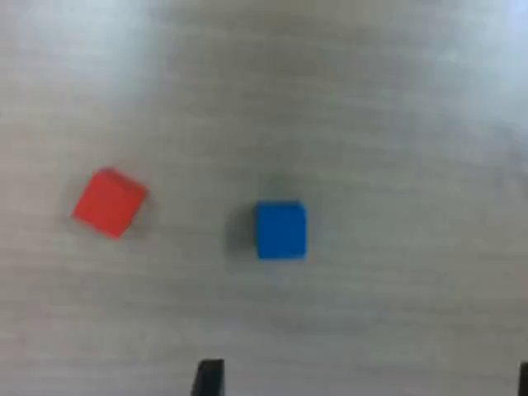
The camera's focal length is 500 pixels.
true width of the small red cube: 2.6cm
distance from camera to the small red cube: 25.2cm
